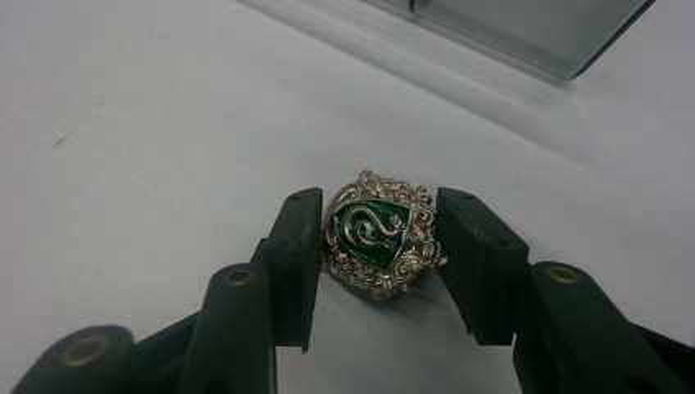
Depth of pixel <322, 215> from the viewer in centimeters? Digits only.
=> 9.5
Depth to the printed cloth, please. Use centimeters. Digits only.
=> not in view
